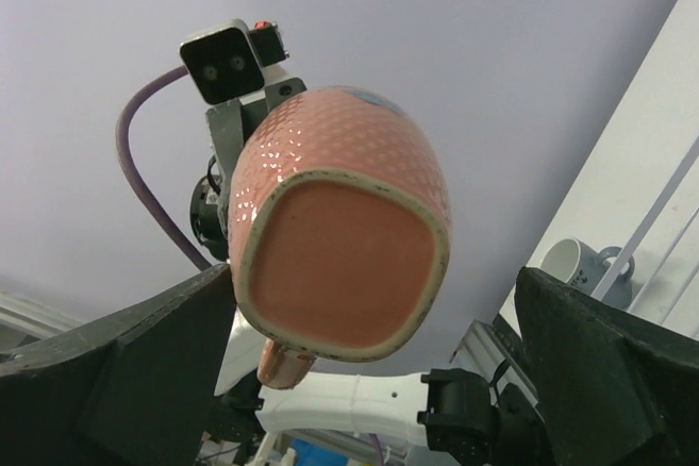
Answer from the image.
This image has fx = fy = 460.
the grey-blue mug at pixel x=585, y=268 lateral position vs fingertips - Right by 21.7 cm.
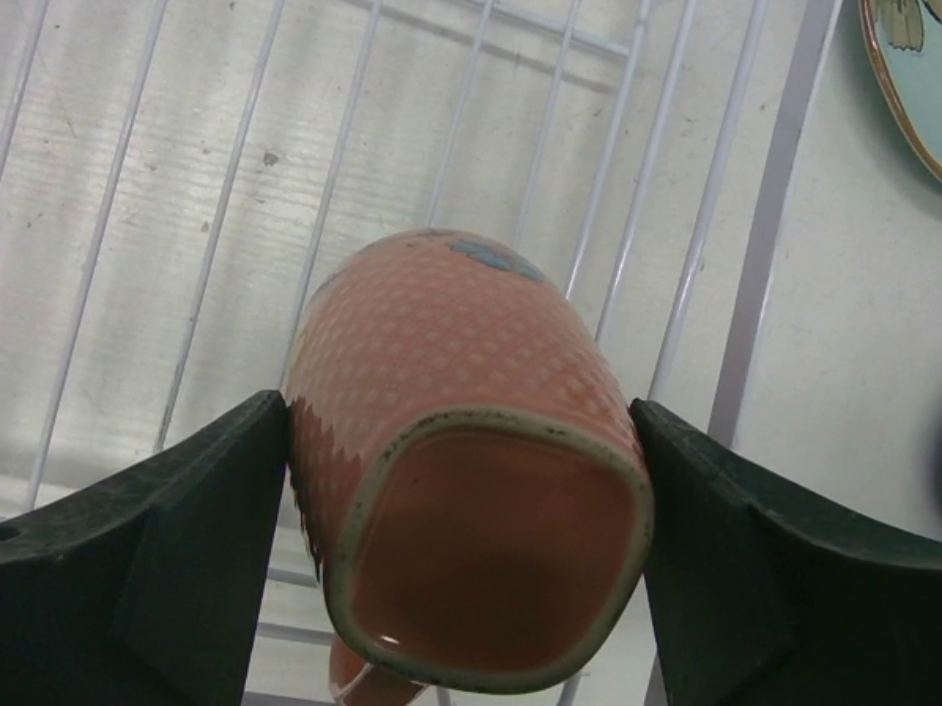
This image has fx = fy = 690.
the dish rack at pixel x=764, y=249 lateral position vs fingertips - Right by 6.7 cm.
